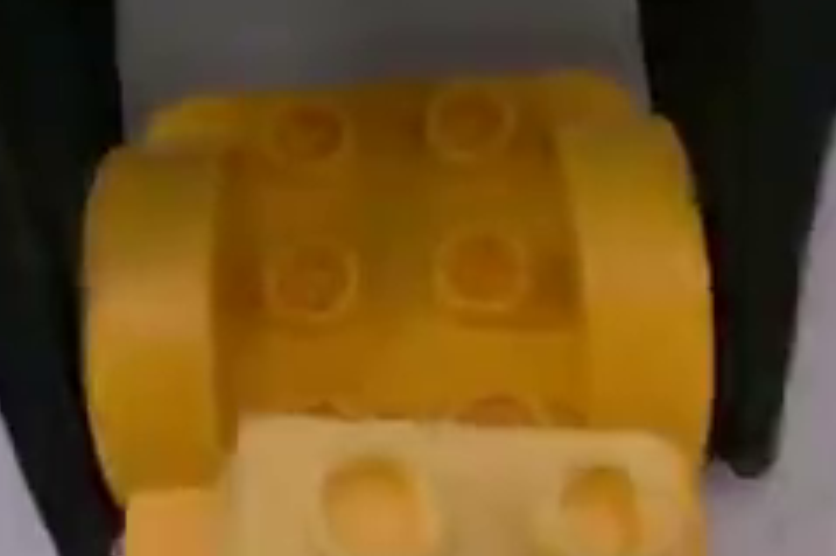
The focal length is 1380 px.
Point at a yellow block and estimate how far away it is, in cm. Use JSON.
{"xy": [473, 253], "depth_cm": 12.9}
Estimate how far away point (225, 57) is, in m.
0.170
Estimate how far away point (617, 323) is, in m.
0.119
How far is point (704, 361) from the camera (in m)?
0.120
